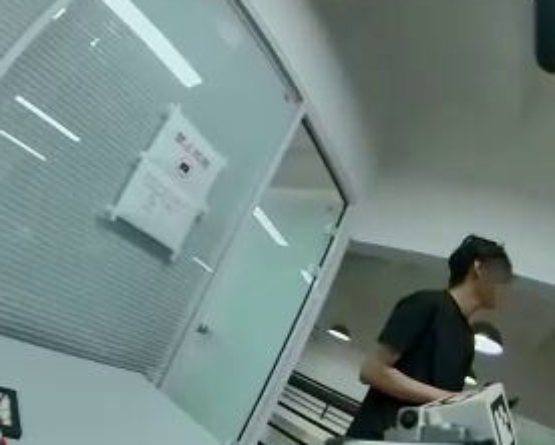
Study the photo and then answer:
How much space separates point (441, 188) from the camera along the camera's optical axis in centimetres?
242.6

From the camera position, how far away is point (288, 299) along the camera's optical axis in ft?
6.88

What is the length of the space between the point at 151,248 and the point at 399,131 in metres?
2.64

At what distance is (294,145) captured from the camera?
1924 millimetres

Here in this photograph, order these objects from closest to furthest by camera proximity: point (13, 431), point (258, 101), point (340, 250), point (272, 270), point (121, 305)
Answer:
1. point (13, 431)
2. point (121, 305)
3. point (258, 101)
4. point (272, 270)
5. point (340, 250)

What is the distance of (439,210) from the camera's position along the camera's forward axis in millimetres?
2311

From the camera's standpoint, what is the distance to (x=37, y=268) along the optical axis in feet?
2.52

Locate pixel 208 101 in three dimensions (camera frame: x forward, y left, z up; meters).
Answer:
(1.294, 0.273, 0.518)

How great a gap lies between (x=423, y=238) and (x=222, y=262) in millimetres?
1558

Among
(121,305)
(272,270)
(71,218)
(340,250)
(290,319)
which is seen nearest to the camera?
(71,218)

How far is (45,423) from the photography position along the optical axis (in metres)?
0.35

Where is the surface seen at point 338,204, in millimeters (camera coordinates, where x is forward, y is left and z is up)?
(2458, -473, 147)

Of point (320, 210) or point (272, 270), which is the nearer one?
point (272, 270)

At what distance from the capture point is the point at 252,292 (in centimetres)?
180.2

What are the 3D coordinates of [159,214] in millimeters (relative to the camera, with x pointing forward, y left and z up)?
(1117, 438, 46)

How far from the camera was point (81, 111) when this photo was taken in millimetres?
882

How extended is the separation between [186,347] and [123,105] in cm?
102.6

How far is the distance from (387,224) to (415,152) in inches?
31.58

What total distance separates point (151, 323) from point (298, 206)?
1255mm

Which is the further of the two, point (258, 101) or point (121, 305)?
point (258, 101)

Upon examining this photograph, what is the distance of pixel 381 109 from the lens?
8.849 ft

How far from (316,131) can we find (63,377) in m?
1.83

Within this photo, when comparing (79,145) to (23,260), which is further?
(79,145)
